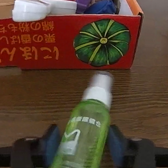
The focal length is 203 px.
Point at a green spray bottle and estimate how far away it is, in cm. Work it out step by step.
Pixel: (83, 137)
Edges: (66, 125), (106, 140)
Apparent size = √((106 − 66)² + (140 − 125)²) = 43 px
Actual size ≈ 2.8 cm
Distance from the camera = focal length × actual size ÷ apparent size = 203 × 2.8 ÷ 43 = 13.2 cm
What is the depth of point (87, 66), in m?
0.230
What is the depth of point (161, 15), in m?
0.361
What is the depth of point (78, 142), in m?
0.120
